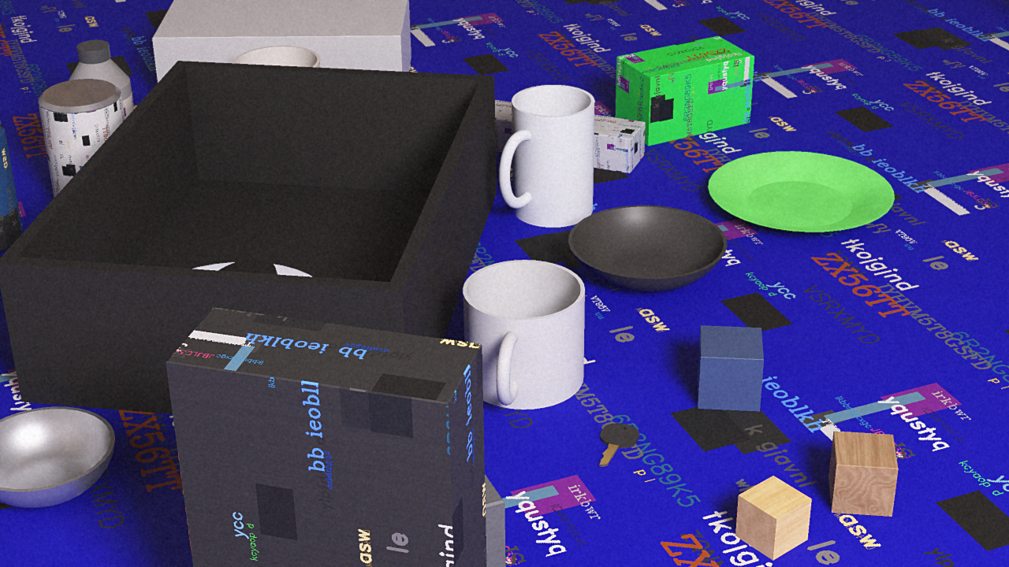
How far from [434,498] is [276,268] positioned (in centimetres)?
54.4

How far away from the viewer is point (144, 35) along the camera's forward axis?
1.910 metres

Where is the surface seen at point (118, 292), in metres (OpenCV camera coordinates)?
(-0.278, 0.007, 1.160)

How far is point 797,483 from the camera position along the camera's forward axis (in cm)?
112.2

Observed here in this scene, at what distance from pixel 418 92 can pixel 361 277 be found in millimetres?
199

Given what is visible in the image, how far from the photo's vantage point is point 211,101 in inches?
59.53

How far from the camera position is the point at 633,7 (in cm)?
197.3

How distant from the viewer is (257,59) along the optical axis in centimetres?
163.5

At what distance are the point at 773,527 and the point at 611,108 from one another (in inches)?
29.51

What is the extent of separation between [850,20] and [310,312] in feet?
3.326

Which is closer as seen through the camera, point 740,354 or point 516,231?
point 740,354

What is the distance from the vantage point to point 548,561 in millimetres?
1051

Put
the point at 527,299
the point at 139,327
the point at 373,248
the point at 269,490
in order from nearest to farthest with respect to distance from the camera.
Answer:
1. the point at 269,490
2. the point at 139,327
3. the point at 527,299
4. the point at 373,248

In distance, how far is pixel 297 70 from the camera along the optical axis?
1484 millimetres

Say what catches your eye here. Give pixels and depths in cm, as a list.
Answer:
- plate (801, 191): 151.3 cm

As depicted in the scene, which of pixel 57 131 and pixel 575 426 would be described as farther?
pixel 57 131

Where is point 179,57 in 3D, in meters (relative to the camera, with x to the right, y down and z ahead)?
(-0.342, -0.238, 1.697)

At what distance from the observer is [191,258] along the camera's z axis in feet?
4.639
